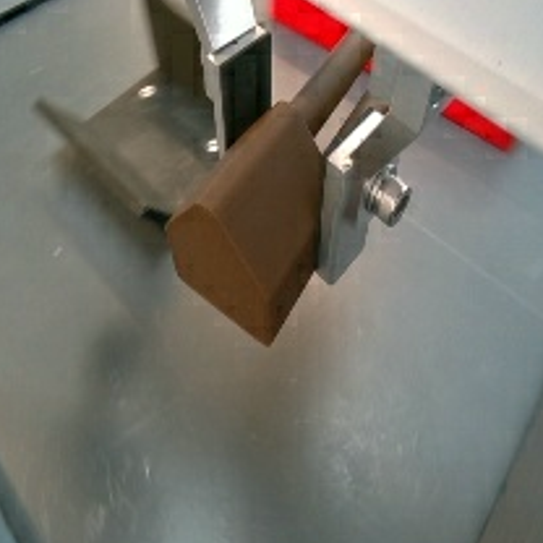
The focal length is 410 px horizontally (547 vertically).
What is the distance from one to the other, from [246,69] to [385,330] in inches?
5.65

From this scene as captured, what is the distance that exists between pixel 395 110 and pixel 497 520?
5.77 inches

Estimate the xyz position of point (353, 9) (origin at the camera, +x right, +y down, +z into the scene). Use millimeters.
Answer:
(16, -38, 80)

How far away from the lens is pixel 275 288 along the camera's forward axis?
122 millimetres

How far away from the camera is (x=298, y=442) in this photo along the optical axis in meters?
0.204

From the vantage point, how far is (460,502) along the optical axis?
18.9cm

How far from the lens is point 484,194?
281mm

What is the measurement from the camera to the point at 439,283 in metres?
0.247

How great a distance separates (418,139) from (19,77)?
339 mm

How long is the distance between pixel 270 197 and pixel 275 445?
116 millimetres

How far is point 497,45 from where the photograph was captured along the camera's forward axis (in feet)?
0.209

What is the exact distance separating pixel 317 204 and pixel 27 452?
178 millimetres

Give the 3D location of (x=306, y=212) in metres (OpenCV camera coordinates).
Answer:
(0.011, -0.014, 0.128)

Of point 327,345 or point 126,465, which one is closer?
point 126,465

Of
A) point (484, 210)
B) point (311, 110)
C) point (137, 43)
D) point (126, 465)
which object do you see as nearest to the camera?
point (311, 110)

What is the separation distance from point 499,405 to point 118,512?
0.643ft

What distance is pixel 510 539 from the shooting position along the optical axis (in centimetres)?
16.7

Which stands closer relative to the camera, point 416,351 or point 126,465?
point 126,465

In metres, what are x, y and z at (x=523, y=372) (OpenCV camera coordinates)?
(0.137, 0.041, 0.219)

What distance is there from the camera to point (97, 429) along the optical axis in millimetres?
208

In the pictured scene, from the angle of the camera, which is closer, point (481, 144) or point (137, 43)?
point (481, 144)

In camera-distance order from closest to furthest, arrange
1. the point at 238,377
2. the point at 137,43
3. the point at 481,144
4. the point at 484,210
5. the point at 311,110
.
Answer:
the point at 311,110 → the point at 238,377 → the point at 484,210 → the point at 481,144 → the point at 137,43

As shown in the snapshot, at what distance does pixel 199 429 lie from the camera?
0.208 m
